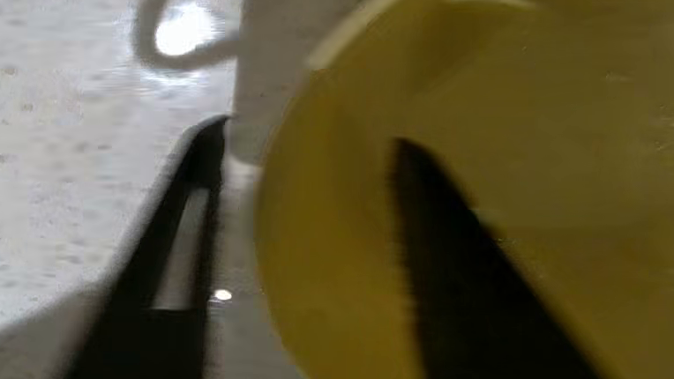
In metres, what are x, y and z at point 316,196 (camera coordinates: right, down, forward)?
(-0.005, 0.002, 0.142)

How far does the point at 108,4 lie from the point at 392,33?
72mm

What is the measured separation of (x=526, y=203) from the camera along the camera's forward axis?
16.2cm

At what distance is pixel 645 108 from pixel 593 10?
0.098 ft

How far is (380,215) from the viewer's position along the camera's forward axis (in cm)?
15.8

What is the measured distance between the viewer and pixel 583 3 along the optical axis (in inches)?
5.36

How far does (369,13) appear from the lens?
13.6 cm

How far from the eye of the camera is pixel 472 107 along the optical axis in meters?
0.149

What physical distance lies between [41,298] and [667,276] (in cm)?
18.6

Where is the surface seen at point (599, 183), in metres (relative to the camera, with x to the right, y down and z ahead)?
(0.067, -0.002, 0.160)

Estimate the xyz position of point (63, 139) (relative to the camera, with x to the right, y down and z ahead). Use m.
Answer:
(-0.079, -0.014, 0.157)

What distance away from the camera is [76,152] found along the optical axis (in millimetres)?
159

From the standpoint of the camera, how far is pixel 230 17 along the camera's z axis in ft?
0.470

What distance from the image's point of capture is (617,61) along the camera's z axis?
0.145m

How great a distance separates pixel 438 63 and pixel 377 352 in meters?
0.074

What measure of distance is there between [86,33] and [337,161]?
0.244ft

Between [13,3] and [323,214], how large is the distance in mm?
98

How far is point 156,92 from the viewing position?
0.498ft
